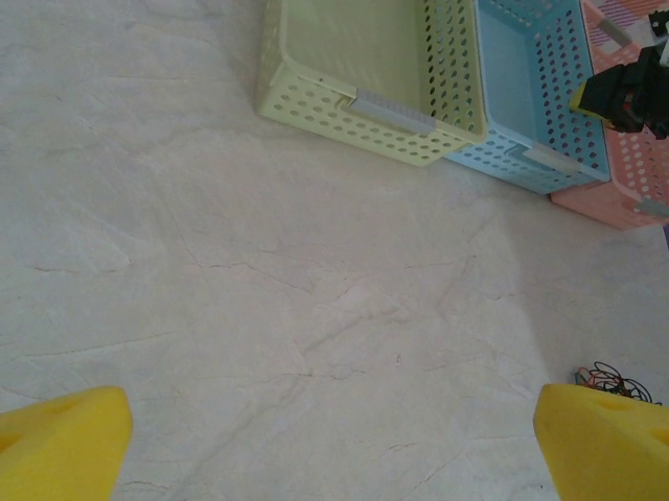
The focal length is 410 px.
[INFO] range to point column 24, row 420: 74 mm
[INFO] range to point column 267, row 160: 355 mm
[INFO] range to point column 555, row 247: 532 mm
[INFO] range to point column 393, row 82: 453 mm
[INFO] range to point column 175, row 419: 272 mm
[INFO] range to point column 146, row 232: 293 mm
